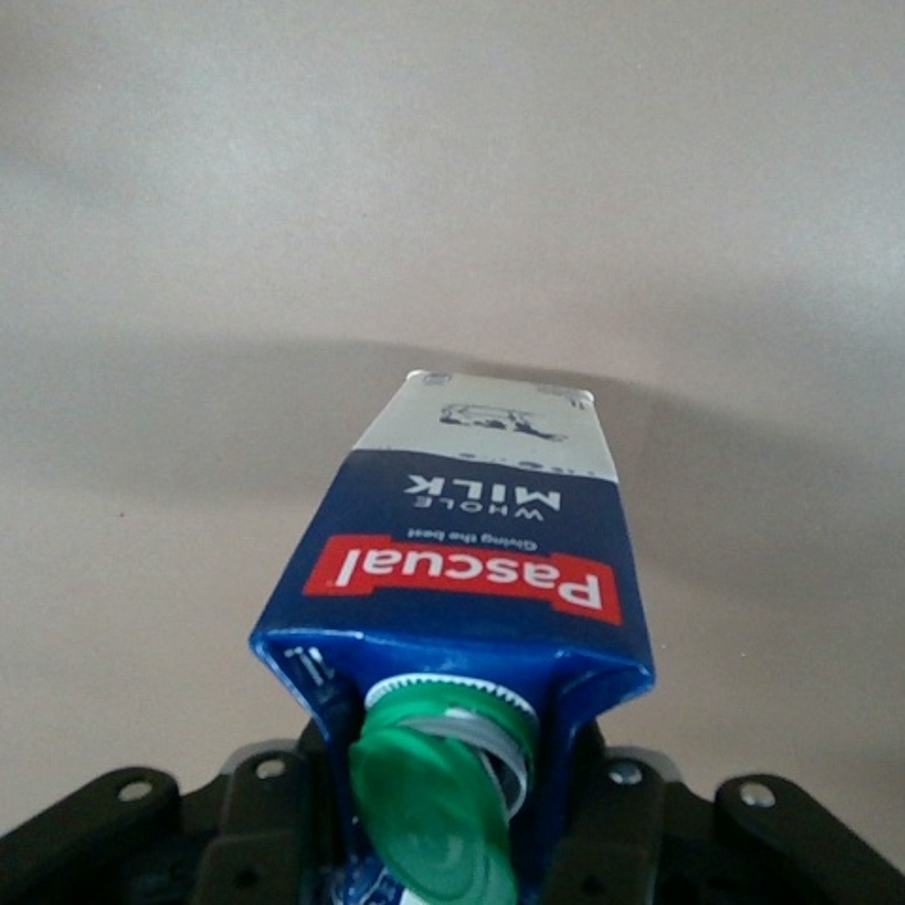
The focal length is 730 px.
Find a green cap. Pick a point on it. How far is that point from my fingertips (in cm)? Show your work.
Where the fingertips would meet: at (459, 736), depth ~ 16.4 cm
Green cap: at (427, 790), depth ~ 10.7 cm
Forward = object depth - fingertip depth = 10.7 - 16.4 = -5.7 cm
Right of the fingertips ~ -0.1 cm
Down from the fingertips ~ -1.4 cm
Straight-line distance = sqrt(forward**2 + right**2 + down**2) = sqrt((-5.7)**2 + (-0.1)**2 + (-1.4)**2) = 5.9 cm
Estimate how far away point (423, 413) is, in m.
0.210
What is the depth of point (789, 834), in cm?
10.1
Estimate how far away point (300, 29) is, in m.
0.321
